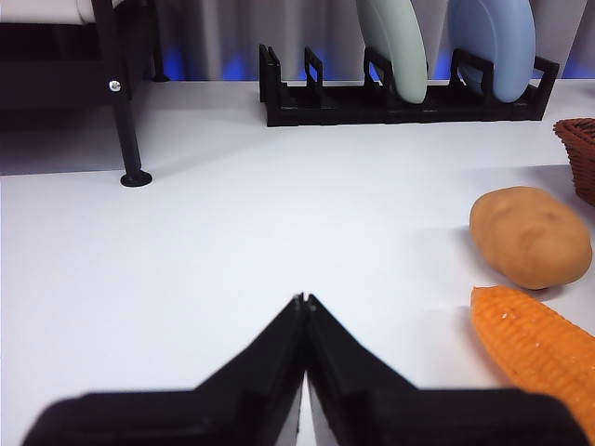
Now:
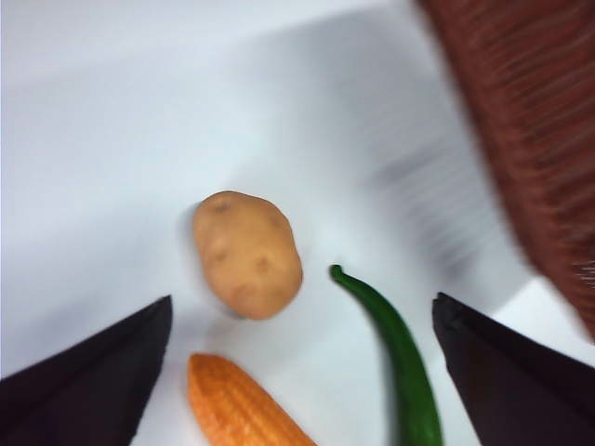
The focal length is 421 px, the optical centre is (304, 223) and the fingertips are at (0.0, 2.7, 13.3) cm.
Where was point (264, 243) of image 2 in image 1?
[548, 202]
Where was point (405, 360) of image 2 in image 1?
out of view
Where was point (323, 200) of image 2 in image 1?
out of view
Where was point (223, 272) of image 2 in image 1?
[508, 223]
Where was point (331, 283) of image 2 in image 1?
out of view
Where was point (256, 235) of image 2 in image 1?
[539, 196]
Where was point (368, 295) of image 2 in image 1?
out of view
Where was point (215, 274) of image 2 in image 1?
[499, 226]
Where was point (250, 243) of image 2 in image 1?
[535, 200]
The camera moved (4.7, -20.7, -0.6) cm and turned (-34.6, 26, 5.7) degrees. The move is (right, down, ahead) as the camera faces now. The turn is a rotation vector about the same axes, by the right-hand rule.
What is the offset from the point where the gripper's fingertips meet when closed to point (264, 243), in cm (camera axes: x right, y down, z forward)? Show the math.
Match in image 1: (548, 202)
Lens distortion: small
With the camera's turn undone = (548, 202) rotated by (34.6, -26, -5.7) degrees = (342, -94)
Shift in y = -94 - 243 = -337 px
Pixels from centre = -94 - 223 = -317 px
Depth = (focal length * move down - pixels from centre * move ahead) / shift = (421 * (-20.7) - (-317) * (-0.6)) / (-337) = (-8714.7 - 190.2) / (-337) = -8904.9 / (-337) = 26.4 cm
Right of the camera = (x - centre x) * depth / focal length = (264 - 304) * 26.4 / 421 = -2.5 cm
Down from the camera = (y - centre y) * depth / focal length = (243 - 223) * 26.4 / 421 = 1.3 cm
From the fingertips = (right, down, depth) - fingertips = (-2.5, 1.3, 26.4) - (0.0, 2.7, 13.3) = (-2.5, -1.4, 13.1) cm
If I closed now, would that point be between the fingertips? no
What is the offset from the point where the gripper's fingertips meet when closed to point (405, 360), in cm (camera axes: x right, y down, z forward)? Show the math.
Match in image 1: out of view, so can't triangulate
Depth: about 30.7 cm
Right of the camera = (x - centre x) * depth / focal length = (405 - 304) * 30.7 / 421 = 7.4 cm
Down from the camera = (y - centre y) * depth / focal length = (360 - 223) * 30.7 / 421 = 10.0 cm
From the fingertips = (right, down, depth) - fingertips = (7.4, 10.0, 30.7) - (0.0, 2.7, 13.3) = (7.4, 7.3, 17.4) cm
If I closed now, would that point be between the fingertips? no
